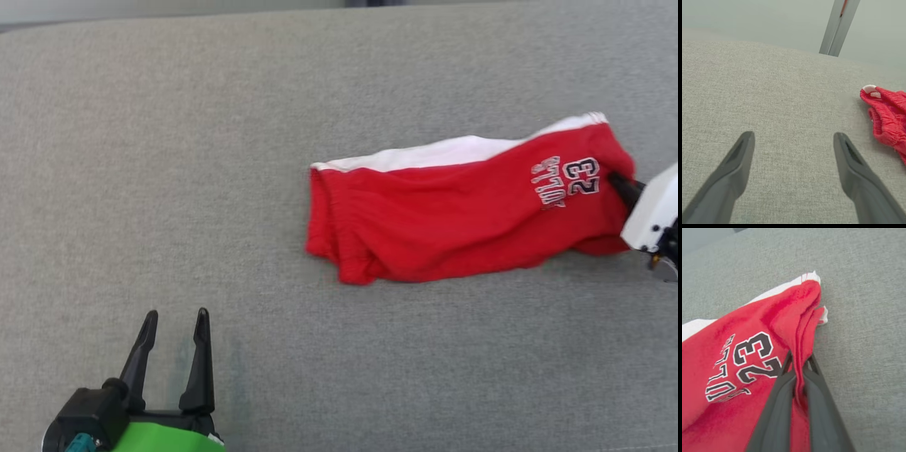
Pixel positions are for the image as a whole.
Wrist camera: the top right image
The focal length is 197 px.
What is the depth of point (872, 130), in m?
0.241
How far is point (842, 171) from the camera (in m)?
0.087
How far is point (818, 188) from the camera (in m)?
0.175
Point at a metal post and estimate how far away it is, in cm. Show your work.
Position in the image: (840, 21)
Endpoints: (829, 17), (850, 24)
Span in the image = sqrt((850 - 829)^2 + (24 - 17)^2) = 22 px
Real span: about 7.6 cm
Distance = focal length * real span / span in the image = 197 * 7.6 / 22 = 68.1 cm
